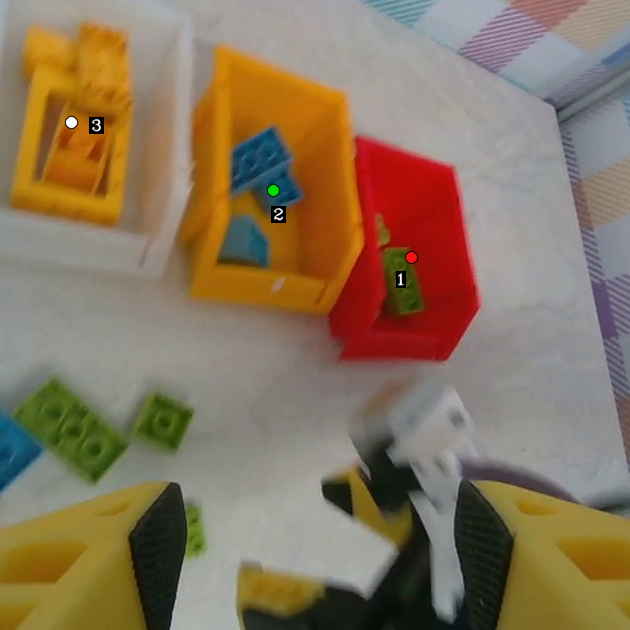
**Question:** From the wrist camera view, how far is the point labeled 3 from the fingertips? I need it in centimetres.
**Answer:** 33.2 centimetres.

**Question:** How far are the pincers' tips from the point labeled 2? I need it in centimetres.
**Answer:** 37.3 centimetres, roughly.

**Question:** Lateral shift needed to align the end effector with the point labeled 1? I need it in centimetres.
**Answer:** Just about 9.3 centimetres right.

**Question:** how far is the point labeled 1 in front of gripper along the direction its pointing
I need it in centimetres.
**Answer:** 41.4 centimetres along the approach axis.

